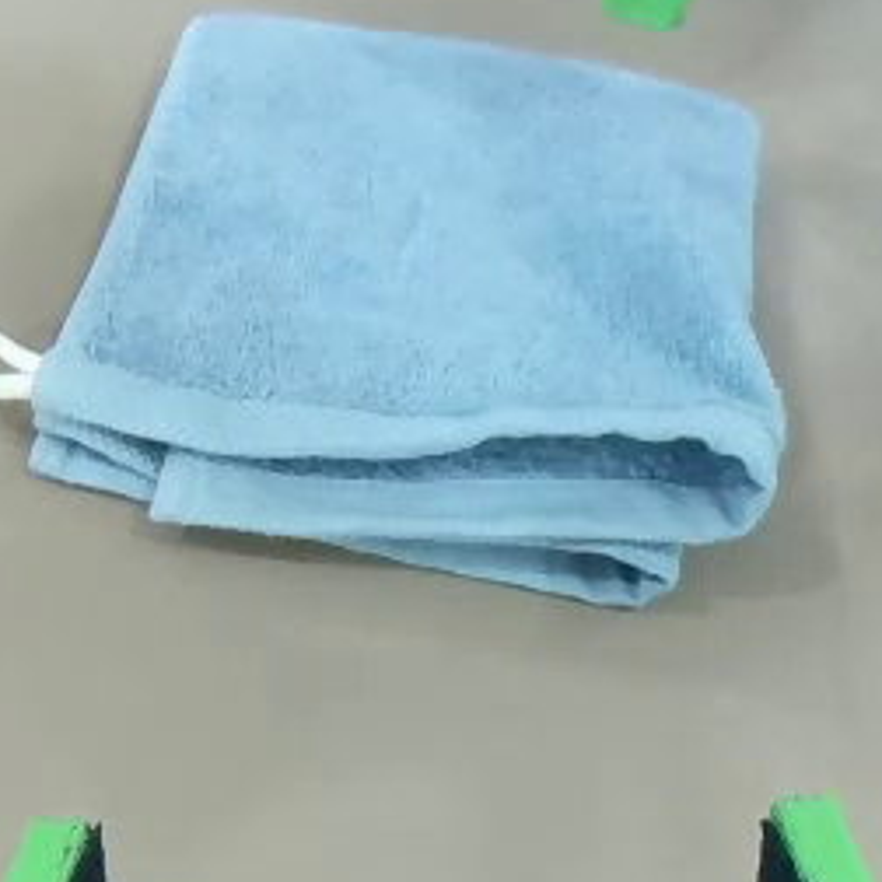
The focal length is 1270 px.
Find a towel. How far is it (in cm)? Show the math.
Pixel: (414, 306)
Endpoints: (105, 242), (763, 364)
Size in pixels = sqrt((763 - 105)**2 + (364 - 242)**2) = 669 px
Physical size ~ 19.1 cm
Depth = focal length * physical size / size in pixels = 1270 * 19.1 / 669 = 36.3 cm
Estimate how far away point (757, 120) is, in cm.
41.5
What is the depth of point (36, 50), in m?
0.403
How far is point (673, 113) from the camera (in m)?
0.397
